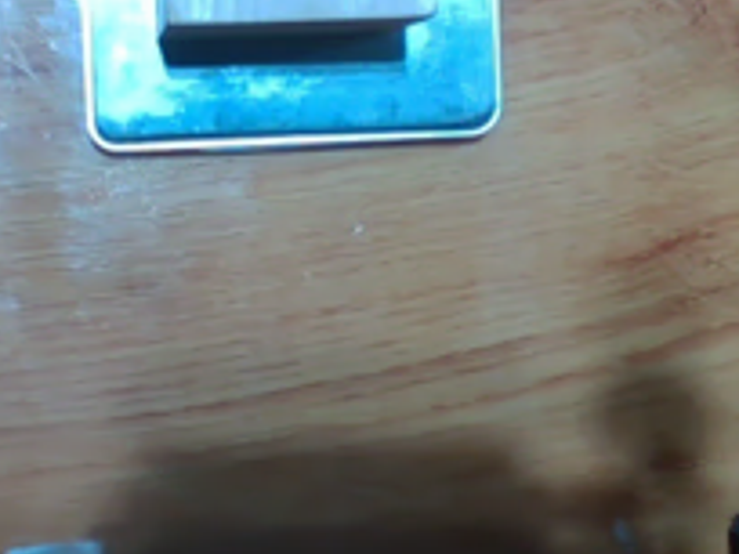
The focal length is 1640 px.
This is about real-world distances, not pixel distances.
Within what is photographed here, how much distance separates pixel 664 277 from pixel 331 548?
0.112m

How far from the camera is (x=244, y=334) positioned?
16.91 inches

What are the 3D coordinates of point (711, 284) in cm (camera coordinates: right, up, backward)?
(8.8, -0.1, -44.7)

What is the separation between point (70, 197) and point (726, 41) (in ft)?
0.573

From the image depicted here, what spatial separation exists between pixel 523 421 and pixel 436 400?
23 mm

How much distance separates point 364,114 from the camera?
419 millimetres

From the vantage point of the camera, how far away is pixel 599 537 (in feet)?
1.470

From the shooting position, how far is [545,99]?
0.436 metres

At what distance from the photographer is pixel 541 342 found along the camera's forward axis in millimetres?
441

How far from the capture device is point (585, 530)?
0.447 meters

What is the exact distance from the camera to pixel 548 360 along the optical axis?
0.442 m

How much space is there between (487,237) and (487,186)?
1.3 cm

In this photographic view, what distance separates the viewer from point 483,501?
1.452 feet

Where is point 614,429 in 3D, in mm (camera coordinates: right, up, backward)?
(63, -39, -446)

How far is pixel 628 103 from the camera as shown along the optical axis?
439mm

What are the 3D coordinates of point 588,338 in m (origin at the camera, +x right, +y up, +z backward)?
(0.056, -0.016, -0.443)

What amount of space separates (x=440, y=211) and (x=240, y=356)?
0.064 metres

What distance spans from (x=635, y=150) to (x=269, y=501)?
0.433 feet
